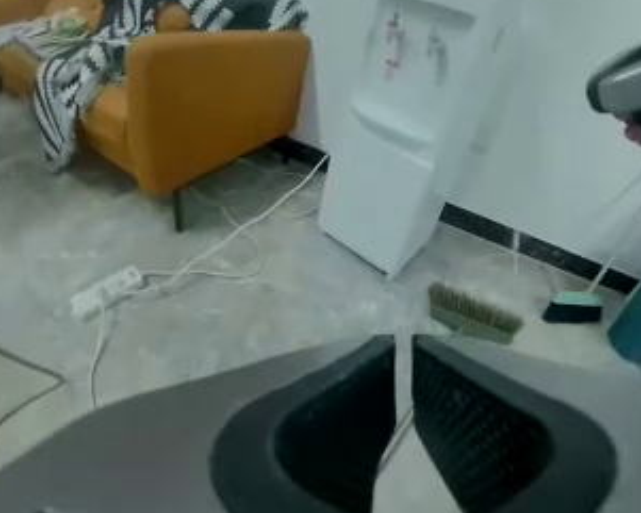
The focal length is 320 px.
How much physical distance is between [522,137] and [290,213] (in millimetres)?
856

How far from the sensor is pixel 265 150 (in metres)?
1.42

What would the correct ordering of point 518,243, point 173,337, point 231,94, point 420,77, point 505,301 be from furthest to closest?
point 518,243 → point 505,301 → point 231,94 → point 173,337 → point 420,77

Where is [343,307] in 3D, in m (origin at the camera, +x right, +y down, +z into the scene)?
(0.061, 0.138, 0.888)

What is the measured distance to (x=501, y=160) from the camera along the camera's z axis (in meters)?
0.97

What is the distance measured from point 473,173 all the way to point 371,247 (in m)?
0.50

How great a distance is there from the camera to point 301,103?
3.944 ft

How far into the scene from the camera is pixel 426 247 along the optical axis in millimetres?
1117

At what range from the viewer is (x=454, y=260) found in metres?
1.08

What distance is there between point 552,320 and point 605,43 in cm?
93.1

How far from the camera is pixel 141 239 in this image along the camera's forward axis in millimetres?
928

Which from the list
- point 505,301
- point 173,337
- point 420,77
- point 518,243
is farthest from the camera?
point 518,243

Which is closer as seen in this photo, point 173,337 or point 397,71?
point 397,71

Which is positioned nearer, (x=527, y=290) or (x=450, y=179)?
(x=450, y=179)

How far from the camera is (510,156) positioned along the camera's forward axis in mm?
950

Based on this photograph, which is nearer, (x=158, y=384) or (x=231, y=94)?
(x=158, y=384)

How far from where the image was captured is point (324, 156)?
51.50 inches

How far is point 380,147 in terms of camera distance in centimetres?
75.9

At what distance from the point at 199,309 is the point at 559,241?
125.2 centimetres

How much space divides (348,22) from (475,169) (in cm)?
71.3

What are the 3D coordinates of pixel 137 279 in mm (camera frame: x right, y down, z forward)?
(-457, 72, 806)

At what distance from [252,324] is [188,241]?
334 millimetres

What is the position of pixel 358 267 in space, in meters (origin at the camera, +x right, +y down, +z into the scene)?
(0.116, 0.035, 1.004)
